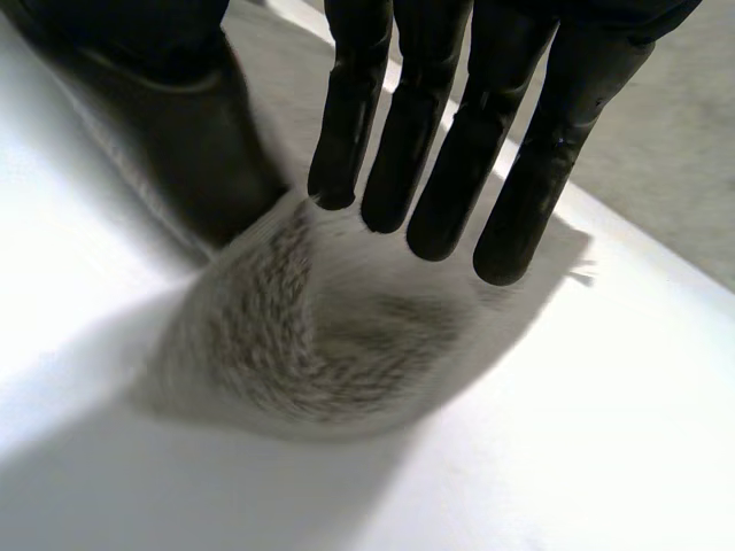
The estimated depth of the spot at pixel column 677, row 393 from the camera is 26.0 centimeters.
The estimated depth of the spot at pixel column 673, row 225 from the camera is 60.0 centimeters.
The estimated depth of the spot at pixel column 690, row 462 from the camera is 21.2 centimeters.
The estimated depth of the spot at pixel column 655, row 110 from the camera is 57.3 centimeters.
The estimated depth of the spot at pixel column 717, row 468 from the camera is 21.7 centimeters.
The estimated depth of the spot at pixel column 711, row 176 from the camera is 56.4 centimeters.
